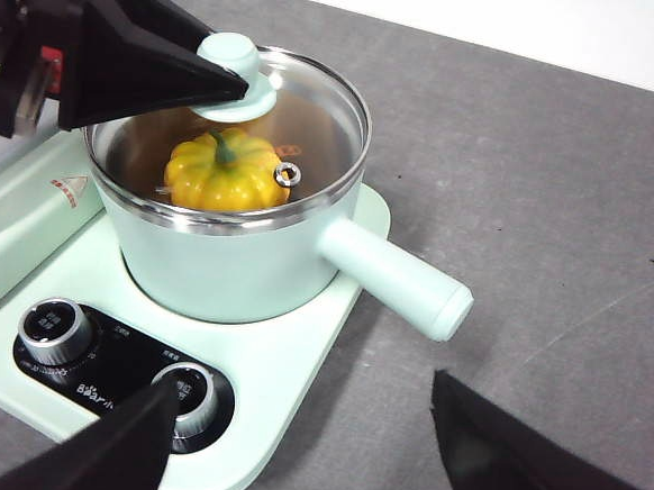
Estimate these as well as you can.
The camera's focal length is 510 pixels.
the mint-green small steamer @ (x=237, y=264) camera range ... 10.4 inches
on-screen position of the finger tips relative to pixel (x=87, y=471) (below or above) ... above
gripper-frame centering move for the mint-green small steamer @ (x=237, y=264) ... 1.4 inches to the left, 0.8 inches down
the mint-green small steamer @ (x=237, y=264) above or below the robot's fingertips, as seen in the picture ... above
